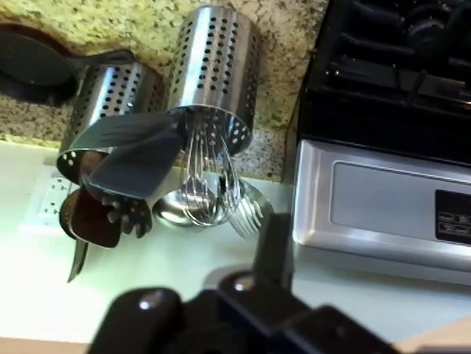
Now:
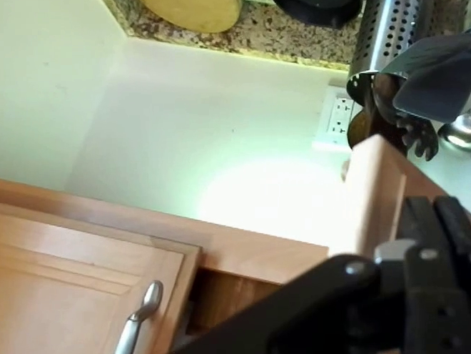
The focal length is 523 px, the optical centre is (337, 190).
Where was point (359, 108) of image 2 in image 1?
[75, 187]
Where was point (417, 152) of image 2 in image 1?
[126, 229]
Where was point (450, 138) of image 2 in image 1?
[164, 214]
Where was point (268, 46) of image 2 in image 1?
out of view
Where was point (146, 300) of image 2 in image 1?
out of view
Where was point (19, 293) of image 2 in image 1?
out of view
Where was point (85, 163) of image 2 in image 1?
out of view
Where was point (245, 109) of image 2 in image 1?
out of view
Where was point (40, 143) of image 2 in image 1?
out of view
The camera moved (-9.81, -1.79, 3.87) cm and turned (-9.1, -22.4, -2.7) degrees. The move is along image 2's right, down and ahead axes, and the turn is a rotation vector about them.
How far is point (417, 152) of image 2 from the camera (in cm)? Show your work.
In image 1: (126, 229)
Lens distortion: small
Corrected for the turn = (126, 229) rotated by (9.1, 22.4, 2.7) degrees = (341, 140)
Disparity in x = 341 - 417 = -76 px
Pixels from centre = 341 - 337 = 4 px
Depth = (focal length * move right - pixels from centre * move ahead) / disparity = (523 * (-9.81) - 4 * 3.87) / (-76) = (-5130.63 - 15.48) / (-76) = -5146.11 / (-76) = 67.7 cm
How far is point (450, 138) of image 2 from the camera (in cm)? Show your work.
In image 1: (164, 214)
Lens distortion: small
Corrected for the turn = (164, 214) rotated by (9.1, 22.4, 2.7) degrees = (375, 127)
Disparity in x = 375 - 450 = -75 px
Pixels from centre = 375 - 337 = 38 px
Depth = (focal length * move right - pixels from centre * move ahead) / disparity = (523 * (-9.81) - 38 * 3.87) / (-75) = (-5130.63 - 147.06) / (-75) = -5277.69 / (-75) = 70.4 cm
